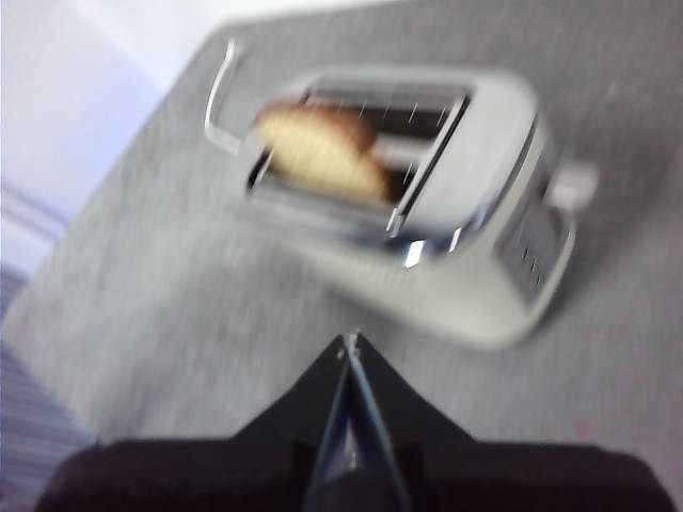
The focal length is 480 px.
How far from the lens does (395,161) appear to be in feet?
1.058

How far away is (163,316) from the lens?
0.658 meters

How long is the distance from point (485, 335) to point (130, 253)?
0.602 metres

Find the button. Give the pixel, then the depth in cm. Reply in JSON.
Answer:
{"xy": [573, 185], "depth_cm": 30.3}

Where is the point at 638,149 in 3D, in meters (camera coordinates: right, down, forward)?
(0.261, -0.095, 0.437)

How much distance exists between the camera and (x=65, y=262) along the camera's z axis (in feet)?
2.825

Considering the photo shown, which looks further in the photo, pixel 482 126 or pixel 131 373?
pixel 131 373

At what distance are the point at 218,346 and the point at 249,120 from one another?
1.291 ft

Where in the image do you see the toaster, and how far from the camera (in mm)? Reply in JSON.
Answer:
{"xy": [427, 213], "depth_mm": 288}

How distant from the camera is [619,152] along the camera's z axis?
445 millimetres

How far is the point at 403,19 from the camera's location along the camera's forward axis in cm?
71.6

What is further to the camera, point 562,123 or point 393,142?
point 562,123

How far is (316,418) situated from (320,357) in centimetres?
2.8

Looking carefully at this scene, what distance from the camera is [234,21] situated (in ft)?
3.325

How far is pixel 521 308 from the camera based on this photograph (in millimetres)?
360

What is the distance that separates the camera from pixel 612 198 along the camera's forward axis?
0.428 meters

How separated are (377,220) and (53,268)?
0.789 m

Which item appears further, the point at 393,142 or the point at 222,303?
the point at 222,303

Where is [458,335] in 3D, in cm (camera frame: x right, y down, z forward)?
(9.9, 7.4, 43.8)
